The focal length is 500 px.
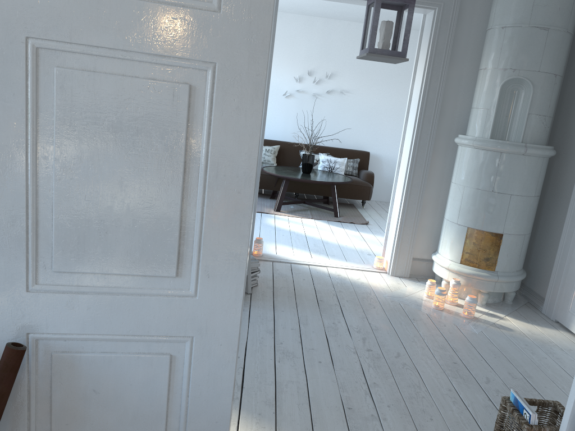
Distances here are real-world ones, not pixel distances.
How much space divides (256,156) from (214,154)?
4.2 inches

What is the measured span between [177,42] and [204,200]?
38 cm

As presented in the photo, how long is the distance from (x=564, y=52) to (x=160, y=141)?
144 inches

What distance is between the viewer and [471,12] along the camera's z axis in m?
4.14

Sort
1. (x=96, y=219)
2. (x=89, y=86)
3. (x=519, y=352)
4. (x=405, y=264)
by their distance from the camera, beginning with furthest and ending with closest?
(x=405, y=264) → (x=519, y=352) → (x=96, y=219) → (x=89, y=86)

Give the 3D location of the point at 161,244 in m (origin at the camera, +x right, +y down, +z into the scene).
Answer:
(-0.32, 0.05, 1.28)

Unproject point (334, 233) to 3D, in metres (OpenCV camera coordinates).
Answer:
(0.57, 0.10, 5.96)

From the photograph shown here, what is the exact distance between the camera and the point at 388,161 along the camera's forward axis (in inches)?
331

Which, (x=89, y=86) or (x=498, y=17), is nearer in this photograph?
(x=89, y=86)

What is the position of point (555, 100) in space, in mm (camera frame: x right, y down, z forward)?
(2077, -960, 3856)

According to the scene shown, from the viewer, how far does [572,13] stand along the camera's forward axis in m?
3.66

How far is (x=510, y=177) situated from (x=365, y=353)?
1865 mm

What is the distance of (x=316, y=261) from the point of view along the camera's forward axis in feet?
15.5

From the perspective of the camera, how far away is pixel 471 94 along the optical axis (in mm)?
4294

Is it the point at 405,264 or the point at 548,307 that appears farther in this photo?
the point at 405,264

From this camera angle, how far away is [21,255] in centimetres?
122

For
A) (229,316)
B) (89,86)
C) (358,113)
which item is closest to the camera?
(89,86)

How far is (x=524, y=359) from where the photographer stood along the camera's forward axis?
3.23 m

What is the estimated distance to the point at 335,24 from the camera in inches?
310

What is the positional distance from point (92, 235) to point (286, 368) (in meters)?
1.78

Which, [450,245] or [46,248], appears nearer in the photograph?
[46,248]

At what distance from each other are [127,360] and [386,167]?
752 centimetres

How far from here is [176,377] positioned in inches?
54.6
